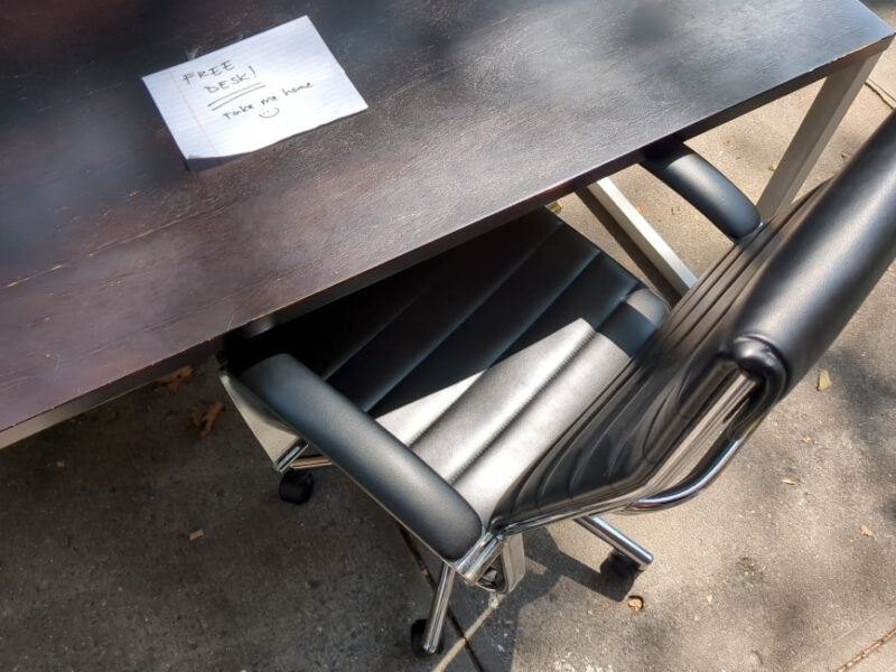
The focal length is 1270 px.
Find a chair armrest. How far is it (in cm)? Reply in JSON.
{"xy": [367, 455], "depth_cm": 142.8}
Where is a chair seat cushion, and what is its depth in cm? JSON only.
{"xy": [482, 348], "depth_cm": 170.8}
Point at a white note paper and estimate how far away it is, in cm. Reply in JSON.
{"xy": [253, 93], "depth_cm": 162.6}
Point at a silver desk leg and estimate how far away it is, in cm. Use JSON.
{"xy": [814, 134], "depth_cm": 200.9}
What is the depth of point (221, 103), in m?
1.616
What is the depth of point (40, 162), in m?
1.562
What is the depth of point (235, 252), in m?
1.508
